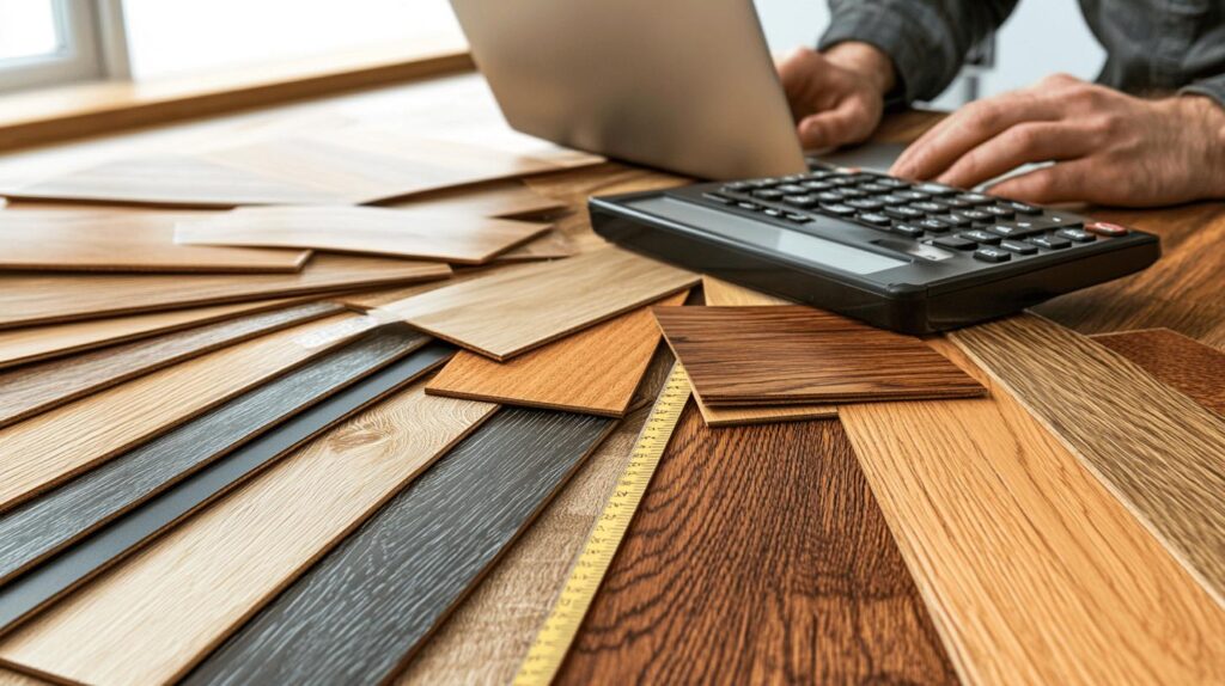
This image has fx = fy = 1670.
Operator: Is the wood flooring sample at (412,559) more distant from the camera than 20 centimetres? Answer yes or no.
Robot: yes
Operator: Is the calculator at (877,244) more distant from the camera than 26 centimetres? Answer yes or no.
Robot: yes
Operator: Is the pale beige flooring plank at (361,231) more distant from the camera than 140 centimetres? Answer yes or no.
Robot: no
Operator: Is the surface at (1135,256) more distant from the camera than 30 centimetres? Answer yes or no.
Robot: yes
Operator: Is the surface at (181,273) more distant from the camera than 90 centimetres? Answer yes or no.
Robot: no
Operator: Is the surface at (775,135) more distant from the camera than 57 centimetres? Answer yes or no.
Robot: yes
